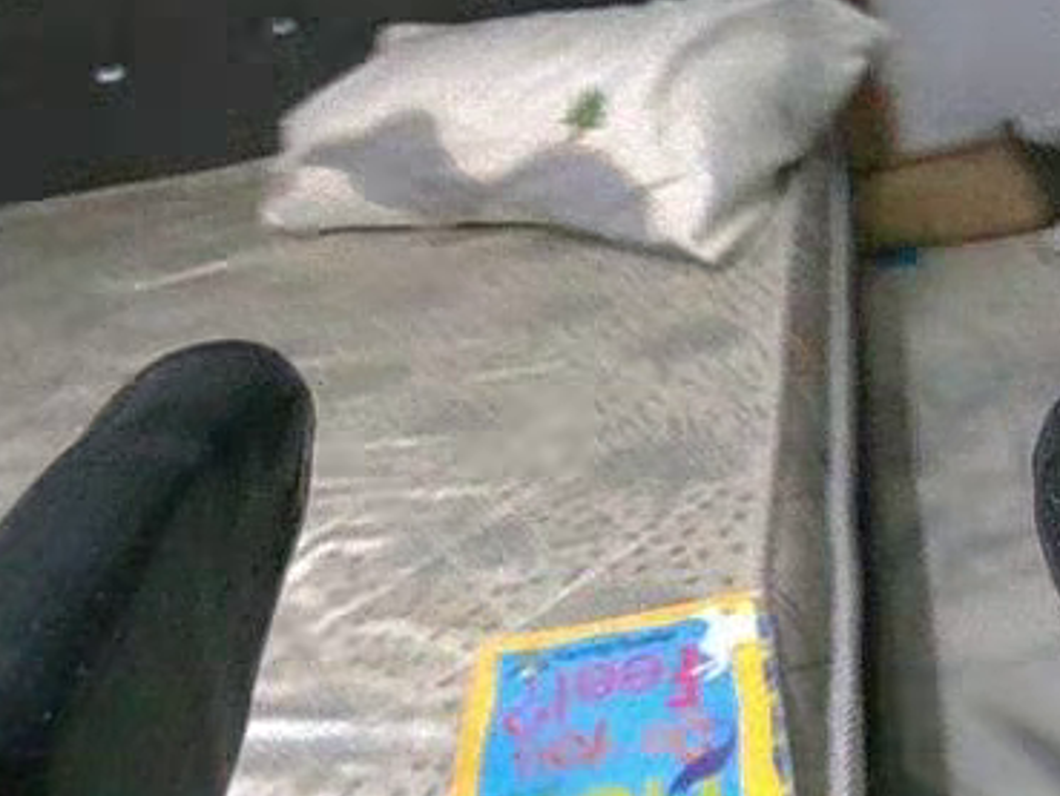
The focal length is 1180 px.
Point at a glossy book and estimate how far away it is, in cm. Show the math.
Position in the image: (624, 762)
Endpoints: (452, 790), (788, 745)
Apparent size = sqrt((788 - 452)**2 + (790 - 745)**2) = 339 px
True size ~ 15.8 cm
Distance from the camera = focal length * true size / apparent size = 1180 * 15.8 / 339 = 55.0 cm
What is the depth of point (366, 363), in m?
0.972
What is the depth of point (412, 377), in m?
0.927
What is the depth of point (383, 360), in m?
0.970
